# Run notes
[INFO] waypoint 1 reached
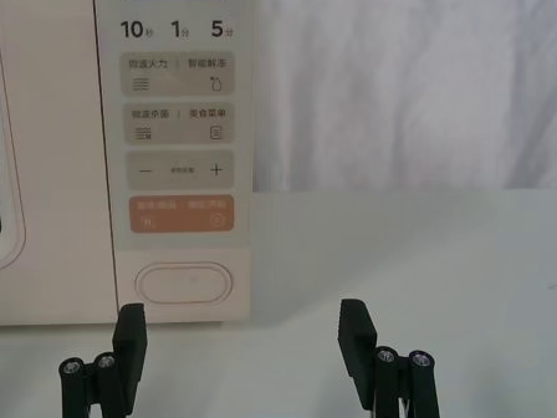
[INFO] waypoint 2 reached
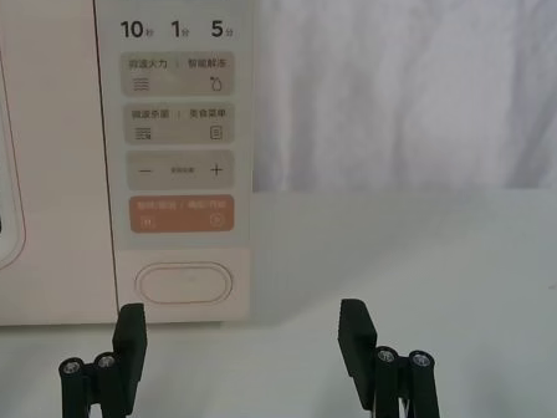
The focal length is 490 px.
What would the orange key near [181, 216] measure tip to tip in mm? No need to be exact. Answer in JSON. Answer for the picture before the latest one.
{"answer_mm": 59}
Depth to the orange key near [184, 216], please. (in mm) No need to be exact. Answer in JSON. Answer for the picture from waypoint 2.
{"answer_mm": 278}
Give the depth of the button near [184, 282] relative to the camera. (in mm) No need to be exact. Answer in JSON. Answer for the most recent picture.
{"answer_mm": 292}
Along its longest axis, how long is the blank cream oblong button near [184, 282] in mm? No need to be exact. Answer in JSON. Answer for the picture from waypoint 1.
{"answer_mm": 57}
